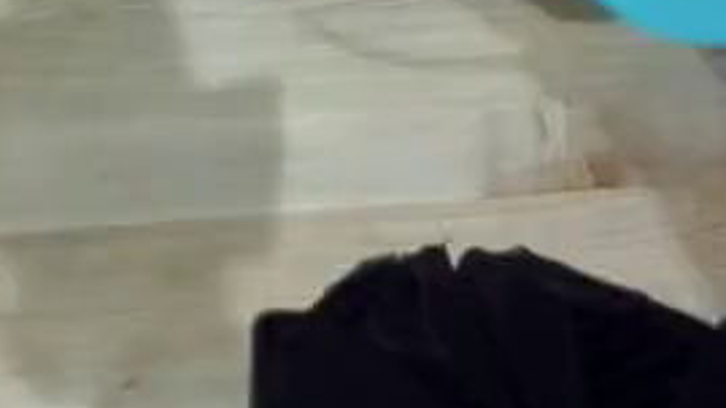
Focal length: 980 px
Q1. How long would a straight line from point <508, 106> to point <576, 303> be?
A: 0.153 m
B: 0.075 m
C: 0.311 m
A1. C

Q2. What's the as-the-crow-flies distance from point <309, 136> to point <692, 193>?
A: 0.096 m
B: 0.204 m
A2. B

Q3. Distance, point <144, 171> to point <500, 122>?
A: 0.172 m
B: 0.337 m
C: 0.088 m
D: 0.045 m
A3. A

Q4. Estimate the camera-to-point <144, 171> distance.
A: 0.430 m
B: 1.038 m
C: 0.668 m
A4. A

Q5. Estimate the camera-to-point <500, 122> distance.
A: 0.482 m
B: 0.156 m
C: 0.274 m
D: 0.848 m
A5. A

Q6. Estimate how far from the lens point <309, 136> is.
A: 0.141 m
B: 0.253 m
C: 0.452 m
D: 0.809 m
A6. C

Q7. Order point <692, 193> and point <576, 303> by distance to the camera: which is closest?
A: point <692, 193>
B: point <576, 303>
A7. B

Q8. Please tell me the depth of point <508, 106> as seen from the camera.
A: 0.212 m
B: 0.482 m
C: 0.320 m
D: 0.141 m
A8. B

